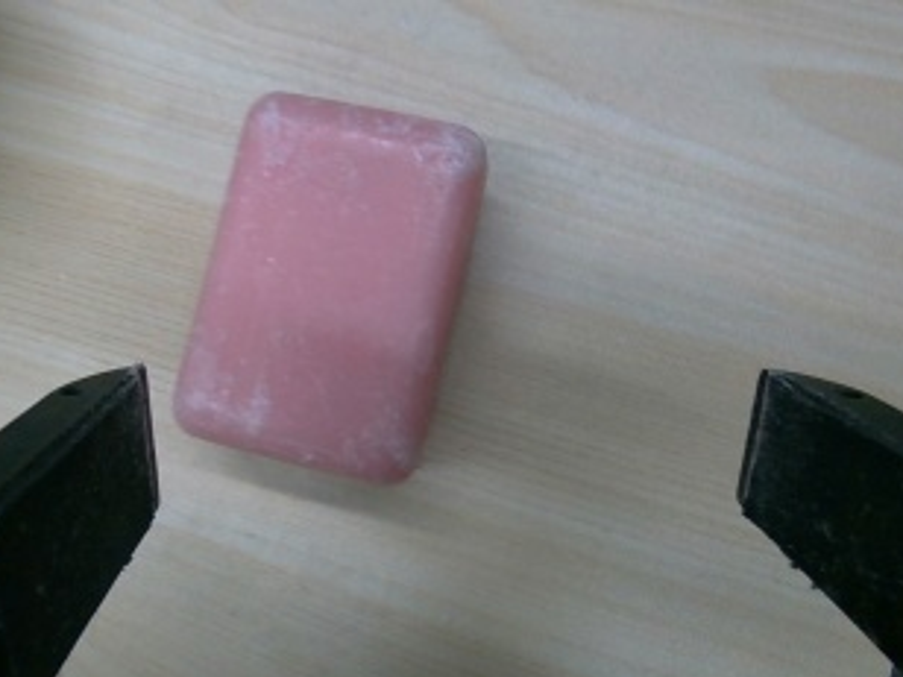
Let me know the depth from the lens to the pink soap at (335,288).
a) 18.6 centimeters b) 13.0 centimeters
b
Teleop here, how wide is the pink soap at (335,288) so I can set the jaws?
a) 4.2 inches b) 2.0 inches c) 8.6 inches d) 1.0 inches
b
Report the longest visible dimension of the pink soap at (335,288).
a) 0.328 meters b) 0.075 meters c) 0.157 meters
b
